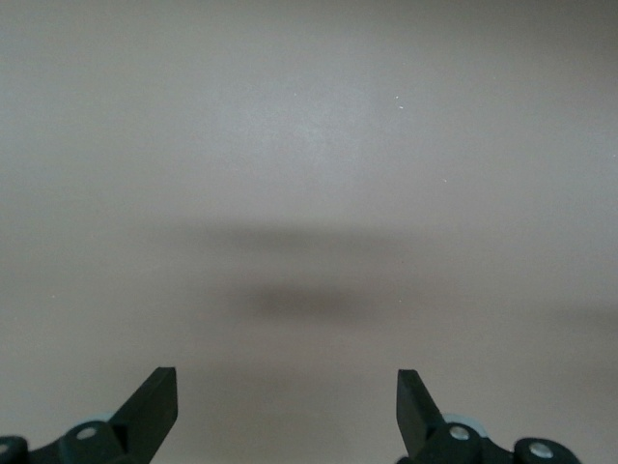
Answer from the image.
Tell me the distance from the viewpoint to pixel (251,389). Report lengths in cm. Just the number.
Answer:
49.2
i need the depth for pixel (387,332)
Report lengths in cm. Just the number.
Answer:
48.3
Give me the range from the camera to pixel (407,328). Report lengths in cm. Just the number.
Answer:
48.2
